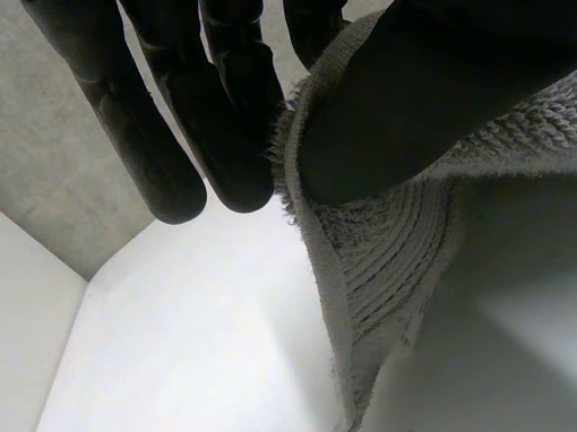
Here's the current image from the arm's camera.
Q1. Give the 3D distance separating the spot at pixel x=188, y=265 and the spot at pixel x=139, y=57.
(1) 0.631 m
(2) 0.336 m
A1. 2

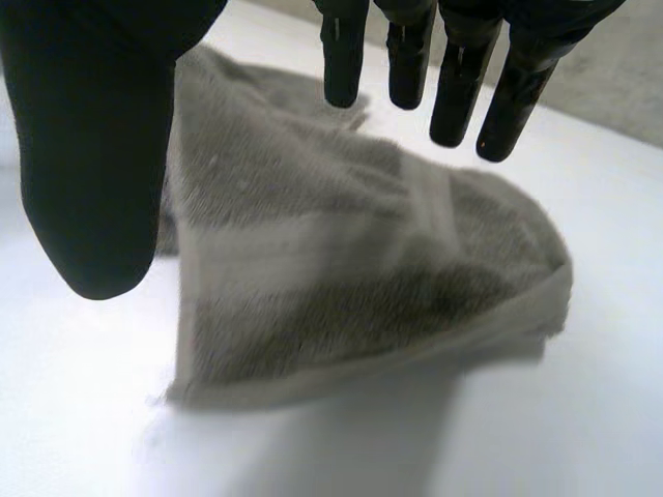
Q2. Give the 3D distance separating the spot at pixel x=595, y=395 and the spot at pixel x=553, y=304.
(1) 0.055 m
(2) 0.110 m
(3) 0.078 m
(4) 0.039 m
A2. 3

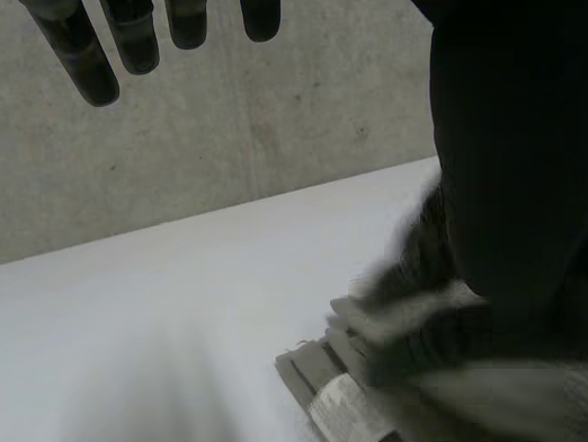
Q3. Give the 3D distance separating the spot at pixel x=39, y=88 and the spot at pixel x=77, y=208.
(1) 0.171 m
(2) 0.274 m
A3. 1

